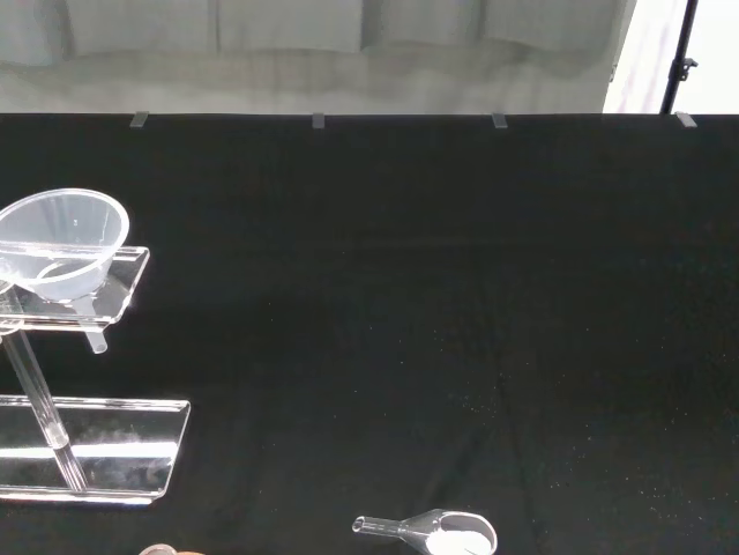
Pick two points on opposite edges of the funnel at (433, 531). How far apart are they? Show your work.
Real size ≈ 10.4 cm
Edges: (355, 531), (494, 531)
Size in pixels = 494 - 355 = 139 px
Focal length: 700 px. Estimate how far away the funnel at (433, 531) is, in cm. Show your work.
Distance = focal length · real size / size in pixels = 700 · 10.4 / 139 = 52.4 cm
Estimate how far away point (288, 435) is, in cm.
60.5
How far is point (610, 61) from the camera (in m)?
1.250
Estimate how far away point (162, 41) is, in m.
1.140
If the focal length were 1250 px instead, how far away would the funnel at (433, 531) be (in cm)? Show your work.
Distance = focal length · real size / size in pixels = 1250 · 10.4 / 139 = 93.5 cm
